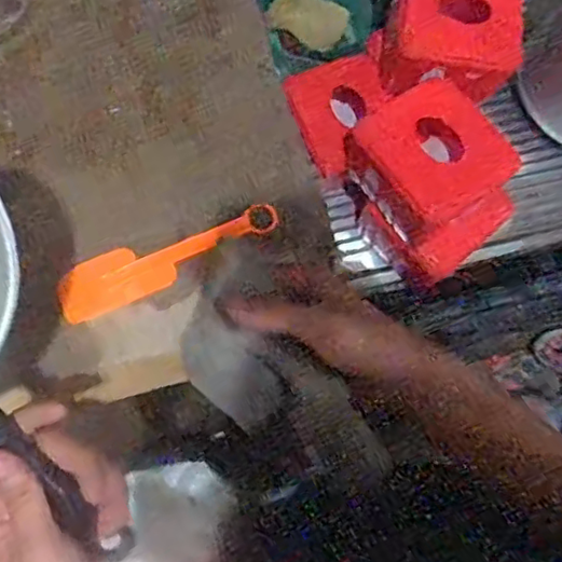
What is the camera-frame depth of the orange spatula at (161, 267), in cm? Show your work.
Opposite edges: (59, 302), (279, 216)
Physical size parallel to the image plane ≈ 20.1 cm
Apparent size = √((279 - 59)² + (302 - 216)²) = 236 px
Focal length ≈ 650 px
Depth = focal length × physical size / apparent size = 650 × 20.1 / 236 = 55.4 cm
